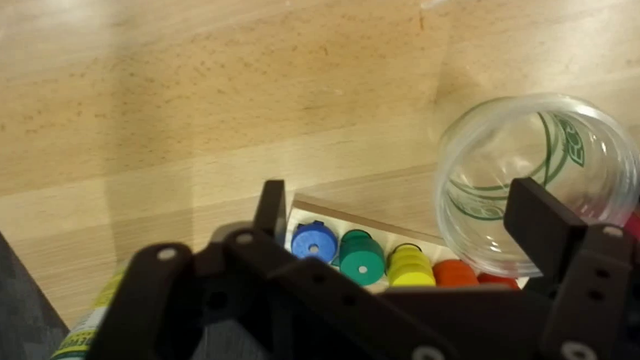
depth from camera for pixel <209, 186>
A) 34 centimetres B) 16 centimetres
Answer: A
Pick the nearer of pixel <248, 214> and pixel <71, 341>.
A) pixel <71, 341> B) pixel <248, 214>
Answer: A
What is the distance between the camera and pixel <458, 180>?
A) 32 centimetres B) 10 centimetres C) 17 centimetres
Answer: A
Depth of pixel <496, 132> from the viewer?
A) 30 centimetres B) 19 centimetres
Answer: A
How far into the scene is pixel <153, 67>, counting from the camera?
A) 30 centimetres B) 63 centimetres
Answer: A
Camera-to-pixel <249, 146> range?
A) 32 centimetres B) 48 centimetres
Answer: A
